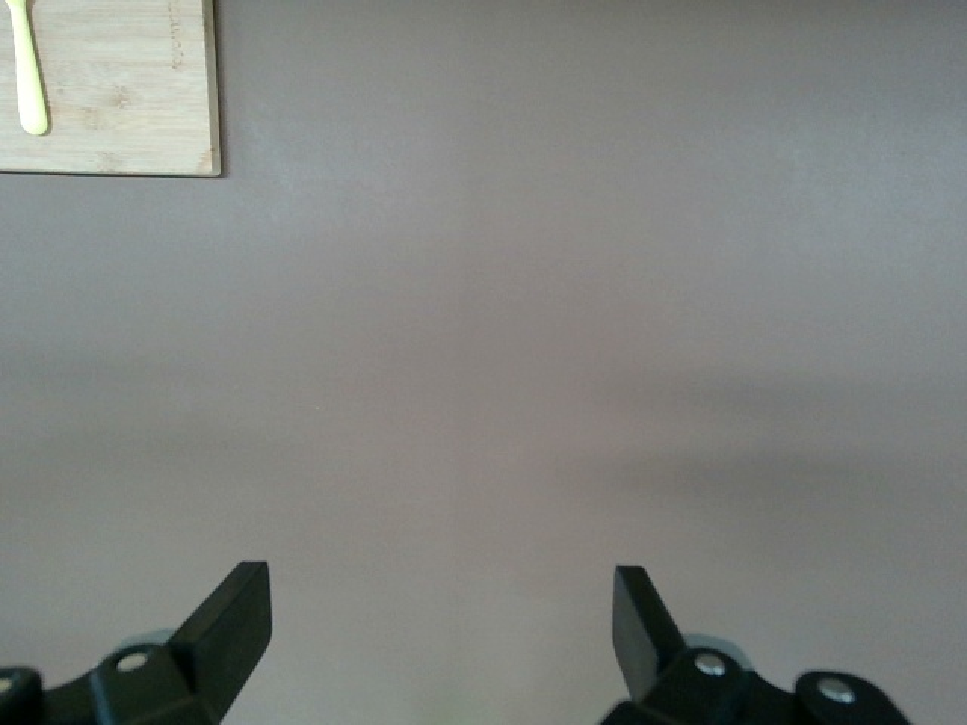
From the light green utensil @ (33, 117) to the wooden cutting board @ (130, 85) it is 9.4 centimetres.
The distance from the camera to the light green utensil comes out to 52.2 centimetres.
